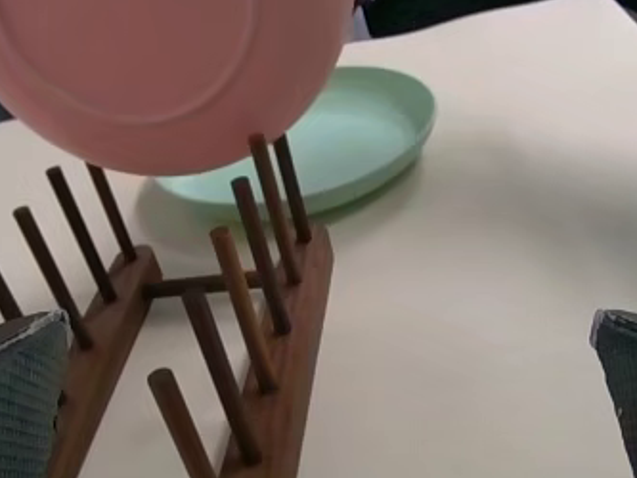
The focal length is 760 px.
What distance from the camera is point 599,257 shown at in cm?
36.7

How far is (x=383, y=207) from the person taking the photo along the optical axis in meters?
0.443

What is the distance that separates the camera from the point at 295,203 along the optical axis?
0.387 m

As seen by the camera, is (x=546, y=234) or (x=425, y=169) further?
(x=425, y=169)

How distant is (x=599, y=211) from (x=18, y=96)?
293 millimetres

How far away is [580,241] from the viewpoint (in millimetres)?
380

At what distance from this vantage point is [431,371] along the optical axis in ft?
1.053

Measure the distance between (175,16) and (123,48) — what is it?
0.092 feet

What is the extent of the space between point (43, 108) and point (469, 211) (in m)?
0.229

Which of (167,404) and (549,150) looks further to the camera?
(549,150)

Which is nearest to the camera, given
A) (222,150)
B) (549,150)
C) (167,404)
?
(167,404)

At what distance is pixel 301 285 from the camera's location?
1.188 ft

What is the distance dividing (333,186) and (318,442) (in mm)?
175

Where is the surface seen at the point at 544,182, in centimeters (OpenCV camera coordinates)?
(12.5, -3.1, 43.3)

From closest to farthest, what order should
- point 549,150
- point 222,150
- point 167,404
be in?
point 167,404 < point 222,150 < point 549,150

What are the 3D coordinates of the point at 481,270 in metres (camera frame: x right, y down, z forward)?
(0.079, 0.016, 0.376)

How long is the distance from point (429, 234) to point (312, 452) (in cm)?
15.6

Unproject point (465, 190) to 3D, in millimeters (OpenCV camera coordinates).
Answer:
(83, -27, 442)

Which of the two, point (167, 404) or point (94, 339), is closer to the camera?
point (167, 404)

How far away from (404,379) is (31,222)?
0.173m

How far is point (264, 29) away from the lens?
31.2 centimetres

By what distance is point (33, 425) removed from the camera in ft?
0.280

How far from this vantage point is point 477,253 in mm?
389
